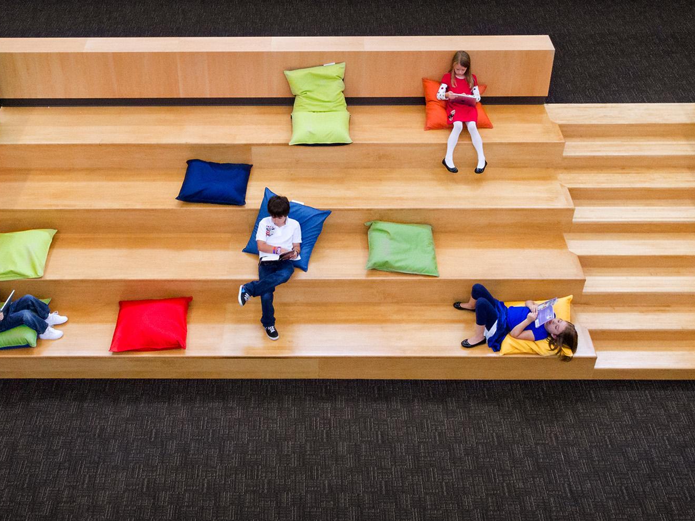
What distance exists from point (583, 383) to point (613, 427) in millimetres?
384

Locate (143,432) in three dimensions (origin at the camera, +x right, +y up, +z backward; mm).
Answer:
(-1190, -1007, -5106)

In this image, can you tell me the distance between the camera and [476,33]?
290 inches

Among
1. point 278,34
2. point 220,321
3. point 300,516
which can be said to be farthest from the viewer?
point 278,34

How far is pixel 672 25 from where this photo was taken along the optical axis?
7.73m

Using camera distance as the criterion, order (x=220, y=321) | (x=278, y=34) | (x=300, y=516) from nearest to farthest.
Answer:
(x=300, y=516) < (x=220, y=321) < (x=278, y=34)

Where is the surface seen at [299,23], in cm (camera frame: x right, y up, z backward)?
(-41, 204, -747)

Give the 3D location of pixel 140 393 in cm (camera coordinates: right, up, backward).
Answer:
(-127, -82, -535)

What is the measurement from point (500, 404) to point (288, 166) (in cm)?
223

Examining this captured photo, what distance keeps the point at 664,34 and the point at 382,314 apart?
404cm

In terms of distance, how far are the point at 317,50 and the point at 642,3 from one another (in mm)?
3602

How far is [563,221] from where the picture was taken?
586 cm

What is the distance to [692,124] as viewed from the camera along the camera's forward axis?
6.36 metres

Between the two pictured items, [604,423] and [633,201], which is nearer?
[604,423]

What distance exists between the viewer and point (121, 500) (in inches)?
186

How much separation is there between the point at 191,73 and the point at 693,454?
423 cm

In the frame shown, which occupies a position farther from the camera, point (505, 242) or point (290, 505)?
point (505, 242)

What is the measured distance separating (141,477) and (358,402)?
4.36 feet

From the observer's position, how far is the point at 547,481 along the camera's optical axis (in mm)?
4807

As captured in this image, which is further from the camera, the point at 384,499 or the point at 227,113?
the point at 227,113

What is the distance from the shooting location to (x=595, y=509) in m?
4.66

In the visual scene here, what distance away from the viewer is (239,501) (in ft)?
15.5

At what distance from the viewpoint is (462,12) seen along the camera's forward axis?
7718 mm
